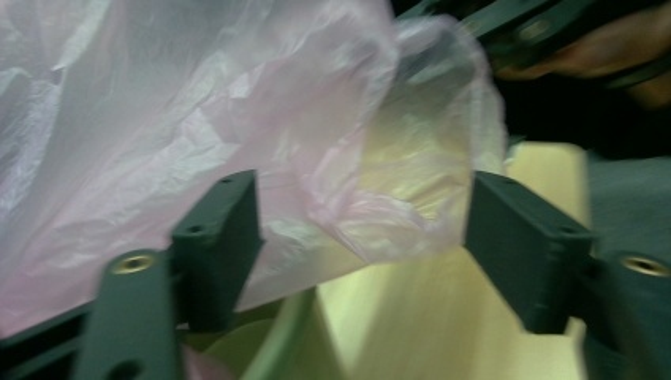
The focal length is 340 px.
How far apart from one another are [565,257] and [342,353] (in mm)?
275

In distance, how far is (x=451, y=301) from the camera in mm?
318

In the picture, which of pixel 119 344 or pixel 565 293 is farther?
pixel 565 293

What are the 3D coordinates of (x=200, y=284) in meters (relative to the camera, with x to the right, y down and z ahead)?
(-0.029, 0.020, 0.073)

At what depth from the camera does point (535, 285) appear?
73mm

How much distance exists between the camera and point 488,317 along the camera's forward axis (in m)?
0.299

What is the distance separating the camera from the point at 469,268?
0.340m

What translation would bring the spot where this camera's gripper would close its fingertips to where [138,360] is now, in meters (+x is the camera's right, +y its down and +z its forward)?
(-0.039, 0.018, -0.064)

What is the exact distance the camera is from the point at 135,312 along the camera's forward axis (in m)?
0.056

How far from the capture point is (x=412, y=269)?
354mm

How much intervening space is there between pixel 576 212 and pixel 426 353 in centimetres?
22.1

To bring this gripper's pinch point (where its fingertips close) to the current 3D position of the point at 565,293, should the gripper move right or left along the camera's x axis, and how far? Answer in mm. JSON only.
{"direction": "right", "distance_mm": 39}

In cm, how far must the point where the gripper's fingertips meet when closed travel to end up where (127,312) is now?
7.3

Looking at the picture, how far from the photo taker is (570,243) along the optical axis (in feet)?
0.224

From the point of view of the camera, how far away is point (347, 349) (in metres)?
0.308

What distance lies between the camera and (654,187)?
3.448 ft

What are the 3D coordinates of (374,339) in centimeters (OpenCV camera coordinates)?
(3.7, 13.6, 30.9)

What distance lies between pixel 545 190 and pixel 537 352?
0.193 m

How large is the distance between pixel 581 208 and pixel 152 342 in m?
0.424

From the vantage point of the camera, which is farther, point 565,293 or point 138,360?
point 565,293

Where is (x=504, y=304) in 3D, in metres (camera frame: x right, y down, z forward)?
(0.151, 0.103, 0.303)

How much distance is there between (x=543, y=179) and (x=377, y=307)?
251 mm
